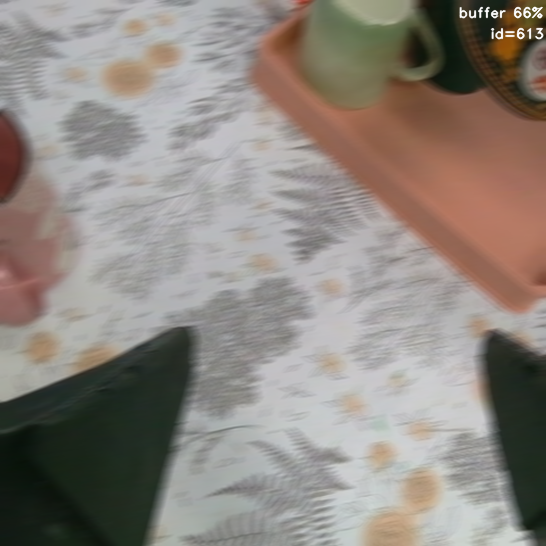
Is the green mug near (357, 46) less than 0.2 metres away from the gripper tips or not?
nope
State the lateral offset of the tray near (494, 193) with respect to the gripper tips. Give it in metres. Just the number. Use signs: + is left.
-0.145
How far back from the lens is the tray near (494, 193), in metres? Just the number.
0.456
